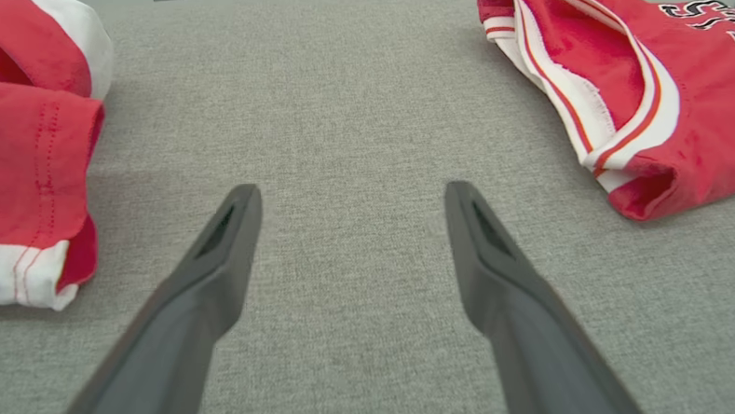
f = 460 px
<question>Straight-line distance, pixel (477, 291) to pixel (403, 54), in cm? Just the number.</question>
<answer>24.8</answer>
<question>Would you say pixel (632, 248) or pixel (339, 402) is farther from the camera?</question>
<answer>pixel (632, 248)</answer>
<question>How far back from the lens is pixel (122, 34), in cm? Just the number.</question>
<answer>33.2</answer>
